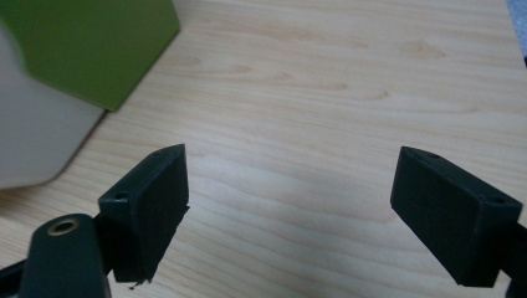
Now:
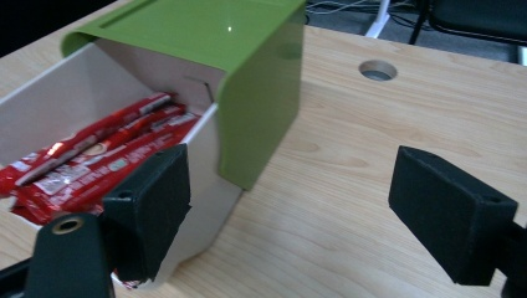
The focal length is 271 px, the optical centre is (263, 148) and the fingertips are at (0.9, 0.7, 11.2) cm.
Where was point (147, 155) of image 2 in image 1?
out of view
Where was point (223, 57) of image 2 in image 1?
out of view
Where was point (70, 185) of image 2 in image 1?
out of view
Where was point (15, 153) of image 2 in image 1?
out of view
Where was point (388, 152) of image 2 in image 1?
[275, 55]
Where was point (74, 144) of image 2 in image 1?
out of view
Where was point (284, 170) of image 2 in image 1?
[156, 87]
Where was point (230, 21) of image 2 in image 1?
out of view
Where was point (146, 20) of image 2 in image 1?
out of view
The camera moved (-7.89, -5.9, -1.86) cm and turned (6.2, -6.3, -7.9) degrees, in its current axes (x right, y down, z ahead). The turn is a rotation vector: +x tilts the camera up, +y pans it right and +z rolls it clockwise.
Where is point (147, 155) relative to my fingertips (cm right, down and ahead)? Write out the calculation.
Match in image 1: out of view, so can't triangulate
Estimated depth ≈ 19.9 cm
Right of the camera = (x − centre x) × depth ÷ focal length = (147 − 263) × 19.9 ÷ 271 = -8.5 cm
Down from the camera = (y − centre y) × depth ÷ focal length = (155 − 148) × 19.9 ÷ 271 = 0.5 cm
From the fingertips = (right, down, depth) − fingertips = (-8.5, 0.5, 19.9) − (0.9, 0.7, 11.2) = (-9.4, -0.2, 8.7) cm
Between the fingers? no
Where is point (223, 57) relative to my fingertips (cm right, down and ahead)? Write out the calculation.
Match in image 1: out of view, so can't triangulate
Estimated depth ≈ 16.6 cm
Right of the camera = (x − centre x) × depth ÷ focal length = (223 − 263) × 16.6 ÷ 271 = -2.5 cm
Down from the camera = (y − centre y) × depth ÷ focal length = (57 − 148) × 16.6 ÷ 271 = -5.6 cm
From the fingertips = (right, down, depth) − fingertips = (-2.5, -5.6, 16.6) − (0.9, 0.7, 11.2) = (-3.4, -6.3, 5.4) cm
Between the fingers? no
